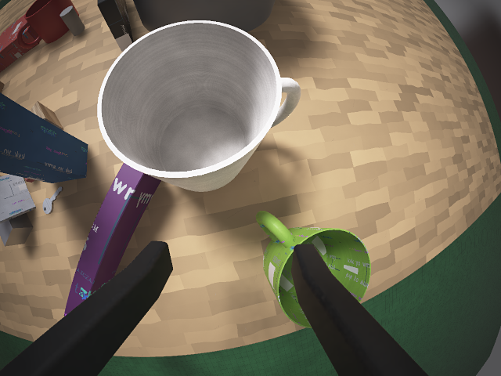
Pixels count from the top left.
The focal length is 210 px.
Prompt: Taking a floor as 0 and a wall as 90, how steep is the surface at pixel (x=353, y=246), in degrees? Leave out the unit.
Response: 87

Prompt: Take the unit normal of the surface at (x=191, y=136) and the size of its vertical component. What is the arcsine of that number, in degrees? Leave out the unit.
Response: 90

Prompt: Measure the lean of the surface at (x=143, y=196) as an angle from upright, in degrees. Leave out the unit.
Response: 0

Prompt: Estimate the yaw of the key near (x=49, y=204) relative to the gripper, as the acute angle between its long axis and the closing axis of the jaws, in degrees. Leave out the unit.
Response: 50

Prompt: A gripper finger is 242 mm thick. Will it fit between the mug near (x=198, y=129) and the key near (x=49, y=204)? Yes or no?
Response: no

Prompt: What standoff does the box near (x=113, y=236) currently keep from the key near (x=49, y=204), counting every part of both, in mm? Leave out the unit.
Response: 86

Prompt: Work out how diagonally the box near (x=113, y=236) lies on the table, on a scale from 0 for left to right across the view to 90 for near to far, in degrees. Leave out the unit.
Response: 61

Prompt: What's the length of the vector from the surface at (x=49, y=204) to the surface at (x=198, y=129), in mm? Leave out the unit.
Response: 203

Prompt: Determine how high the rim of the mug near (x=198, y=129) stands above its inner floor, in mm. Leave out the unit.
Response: 109

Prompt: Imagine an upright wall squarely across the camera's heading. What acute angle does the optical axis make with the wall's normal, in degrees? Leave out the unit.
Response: 80

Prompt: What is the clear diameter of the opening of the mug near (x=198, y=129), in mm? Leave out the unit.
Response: 93

